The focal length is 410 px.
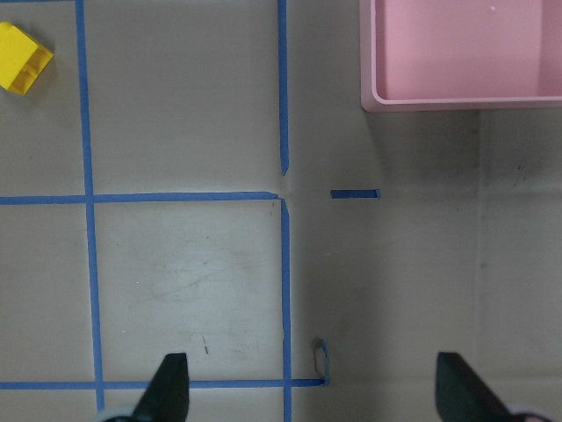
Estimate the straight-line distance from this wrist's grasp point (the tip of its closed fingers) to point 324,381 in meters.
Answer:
0.396

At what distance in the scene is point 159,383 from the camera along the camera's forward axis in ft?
0.402

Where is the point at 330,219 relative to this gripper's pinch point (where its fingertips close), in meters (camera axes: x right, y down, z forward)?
(0.046, -0.049, 0.343)

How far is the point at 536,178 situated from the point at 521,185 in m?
0.021

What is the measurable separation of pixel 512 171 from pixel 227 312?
0.392 m

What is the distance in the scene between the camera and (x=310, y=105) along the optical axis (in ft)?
1.612

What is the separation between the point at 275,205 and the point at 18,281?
33.9 centimetres

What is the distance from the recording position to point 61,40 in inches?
19.14

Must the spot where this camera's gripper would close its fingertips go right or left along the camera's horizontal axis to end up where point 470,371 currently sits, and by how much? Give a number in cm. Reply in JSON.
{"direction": "right", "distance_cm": 4.7}

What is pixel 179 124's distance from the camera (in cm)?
49.4

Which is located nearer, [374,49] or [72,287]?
[374,49]

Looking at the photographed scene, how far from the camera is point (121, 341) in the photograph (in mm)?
518

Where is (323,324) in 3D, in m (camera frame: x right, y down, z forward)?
(0.051, 0.142, 0.515)

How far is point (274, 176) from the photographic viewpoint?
19.65 inches

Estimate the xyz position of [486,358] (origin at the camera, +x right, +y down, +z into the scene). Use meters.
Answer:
(0.259, 0.185, 0.517)

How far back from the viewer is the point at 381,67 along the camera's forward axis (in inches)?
19.02

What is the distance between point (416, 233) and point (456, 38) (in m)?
0.235

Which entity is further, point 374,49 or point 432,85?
point 432,85

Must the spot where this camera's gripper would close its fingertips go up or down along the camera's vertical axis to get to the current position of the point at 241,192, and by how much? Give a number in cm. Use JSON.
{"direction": "up", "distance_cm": 8.2}

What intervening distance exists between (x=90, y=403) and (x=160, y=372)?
19.29 inches

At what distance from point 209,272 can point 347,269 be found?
0.172 metres

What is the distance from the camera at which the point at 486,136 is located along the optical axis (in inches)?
19.40

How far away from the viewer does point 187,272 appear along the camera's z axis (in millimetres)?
510

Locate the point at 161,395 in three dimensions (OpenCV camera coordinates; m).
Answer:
(-0.035, 0.052, 0.117)
